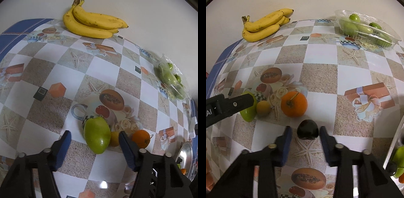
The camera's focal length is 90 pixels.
Tell me the distance between the small yellow fruit at pixel (114, 138) and the orange at pixel (141, 138). Measure in millimeters. 48mm
How far back from the lens is the orange at pixel (141, 138)? Measure in millimeters. 137mm
How far away does the surface at (47, 90) sit from the point where this was shot? Measure in millimeters. 147mm
